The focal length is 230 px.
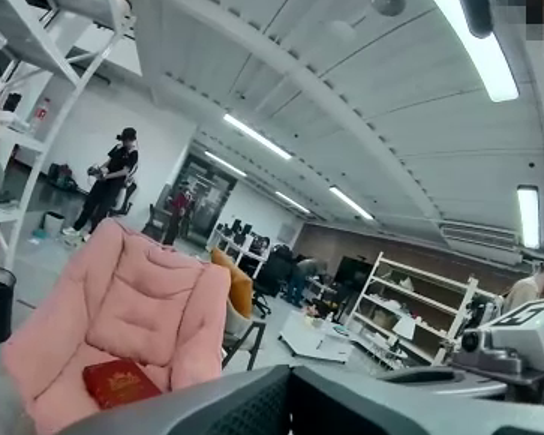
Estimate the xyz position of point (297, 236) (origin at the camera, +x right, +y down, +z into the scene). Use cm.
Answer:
(59.7, 43.4, 530.7)

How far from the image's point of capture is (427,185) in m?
2.854

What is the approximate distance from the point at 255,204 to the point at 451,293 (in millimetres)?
4205

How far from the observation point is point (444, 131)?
1899 mm

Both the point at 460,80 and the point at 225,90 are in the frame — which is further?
the point at 225,90

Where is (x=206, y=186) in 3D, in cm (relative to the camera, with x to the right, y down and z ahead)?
(-147.5, -70.6, 509.2)

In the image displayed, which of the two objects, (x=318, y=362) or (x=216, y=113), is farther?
(x=216, y=113)

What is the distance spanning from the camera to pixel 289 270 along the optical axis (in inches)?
147.08

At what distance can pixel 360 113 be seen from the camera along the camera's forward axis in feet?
7.986

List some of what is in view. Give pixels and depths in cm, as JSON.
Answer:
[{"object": "book", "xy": [120, 383], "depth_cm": 51.1}]

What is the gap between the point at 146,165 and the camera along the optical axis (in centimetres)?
440.1

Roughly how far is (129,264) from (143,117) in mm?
4557

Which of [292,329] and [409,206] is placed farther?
[409,206]

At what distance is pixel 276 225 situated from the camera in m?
5.114

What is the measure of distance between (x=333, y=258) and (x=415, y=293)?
74.68 inches

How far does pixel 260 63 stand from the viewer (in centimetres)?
245.4

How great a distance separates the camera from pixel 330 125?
115.42 inches

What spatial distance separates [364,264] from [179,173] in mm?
4535
